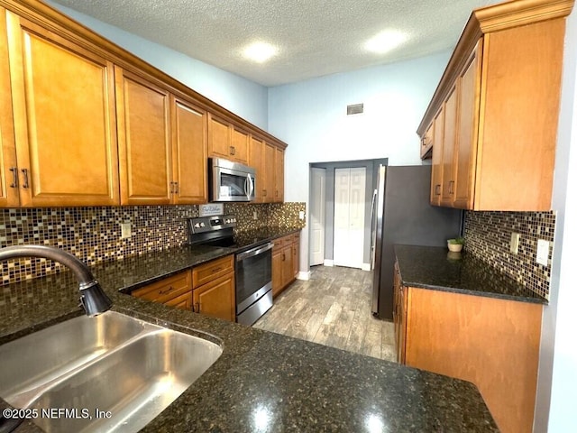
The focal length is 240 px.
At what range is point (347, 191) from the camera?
470 cm

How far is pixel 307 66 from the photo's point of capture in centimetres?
336

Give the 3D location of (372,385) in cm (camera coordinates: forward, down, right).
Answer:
(64, 44, 22)

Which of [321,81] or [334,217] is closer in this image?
[321,81]

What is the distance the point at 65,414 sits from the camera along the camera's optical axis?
30.4 inches

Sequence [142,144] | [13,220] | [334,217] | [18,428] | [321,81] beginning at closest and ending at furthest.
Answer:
[18,428] < [13,220] < [142,144] < [321,81] < [334,217]

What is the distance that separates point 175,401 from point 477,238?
2430mm

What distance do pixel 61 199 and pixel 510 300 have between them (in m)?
2.46

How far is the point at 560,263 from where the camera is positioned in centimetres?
110

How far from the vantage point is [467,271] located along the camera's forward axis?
1.69m

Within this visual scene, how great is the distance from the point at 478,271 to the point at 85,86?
2.75 metres

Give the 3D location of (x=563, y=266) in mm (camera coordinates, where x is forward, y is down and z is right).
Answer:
(1086, 223, 1226)

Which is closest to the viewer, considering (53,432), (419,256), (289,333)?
(53,432)

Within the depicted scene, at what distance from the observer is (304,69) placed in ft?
11.4

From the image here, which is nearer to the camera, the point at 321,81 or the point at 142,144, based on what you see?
the point at 142,144

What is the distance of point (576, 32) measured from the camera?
41.2 inches

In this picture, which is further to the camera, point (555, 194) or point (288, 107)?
point (288, 107)

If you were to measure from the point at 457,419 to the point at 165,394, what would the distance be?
0.90 m

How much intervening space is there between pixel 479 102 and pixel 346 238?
3666 mm

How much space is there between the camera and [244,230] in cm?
364

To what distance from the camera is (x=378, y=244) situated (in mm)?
2764

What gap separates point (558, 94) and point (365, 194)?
3.40m

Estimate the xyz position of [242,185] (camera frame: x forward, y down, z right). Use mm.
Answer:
(2893, -370, -542)
